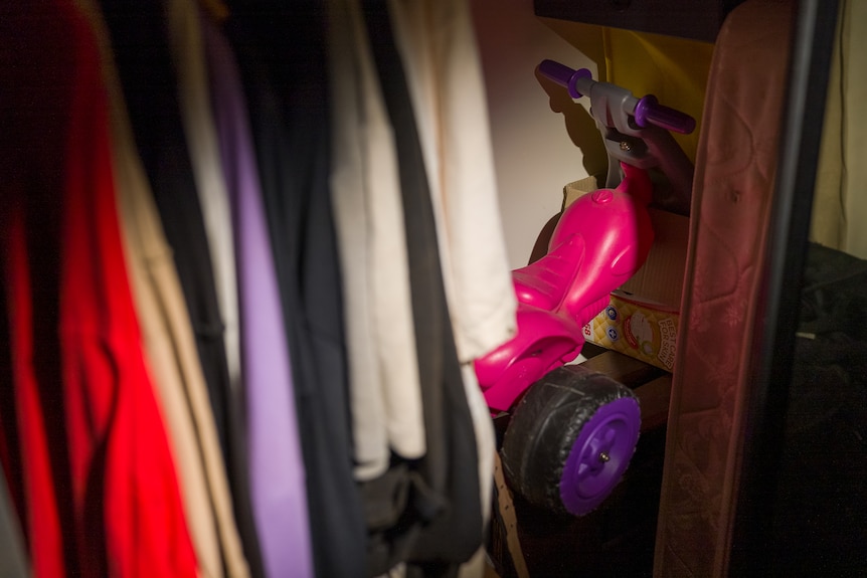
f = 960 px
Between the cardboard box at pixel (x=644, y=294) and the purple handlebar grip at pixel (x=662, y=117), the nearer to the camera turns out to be the purple handlebar grip.
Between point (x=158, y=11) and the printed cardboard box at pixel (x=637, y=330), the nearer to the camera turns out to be point (x=158, y=11).
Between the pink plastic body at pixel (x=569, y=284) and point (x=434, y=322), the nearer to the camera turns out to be point (x=434, y=322).
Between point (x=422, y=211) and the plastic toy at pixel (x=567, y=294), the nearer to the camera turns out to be point (x=422, y=211).
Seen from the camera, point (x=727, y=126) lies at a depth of 1.14 m.
